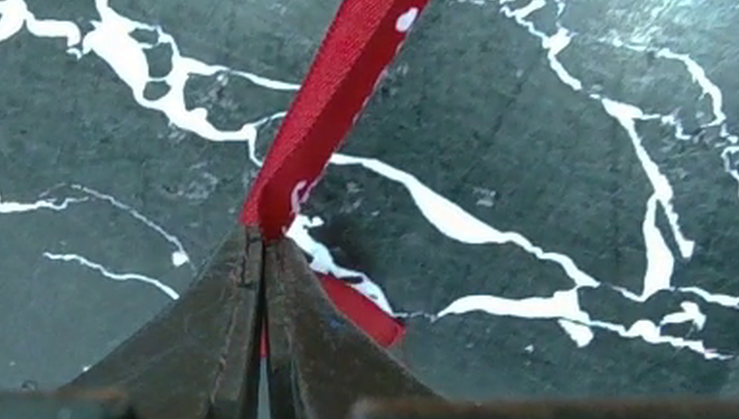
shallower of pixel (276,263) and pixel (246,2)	Pixel (276,263)
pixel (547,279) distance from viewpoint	18.2 cm
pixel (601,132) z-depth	17.2 cm
